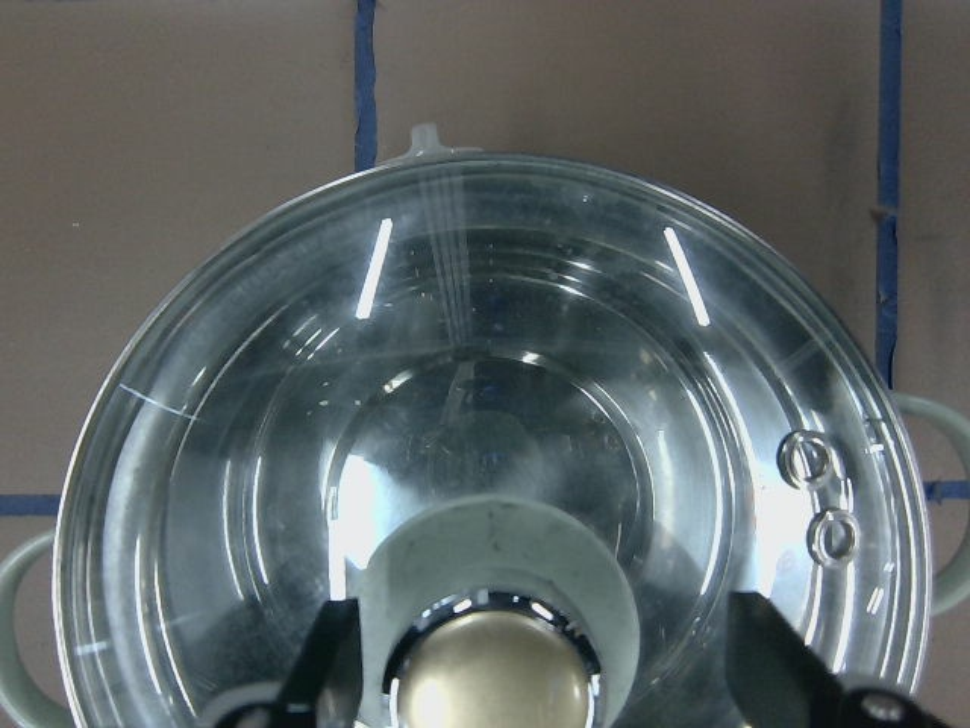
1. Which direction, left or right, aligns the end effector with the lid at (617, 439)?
right
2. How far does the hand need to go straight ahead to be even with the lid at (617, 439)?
12.9cm
